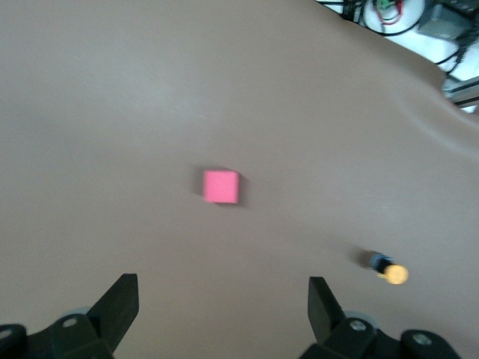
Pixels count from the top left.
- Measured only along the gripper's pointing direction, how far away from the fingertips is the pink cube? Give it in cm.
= 40.7
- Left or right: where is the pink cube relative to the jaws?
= left
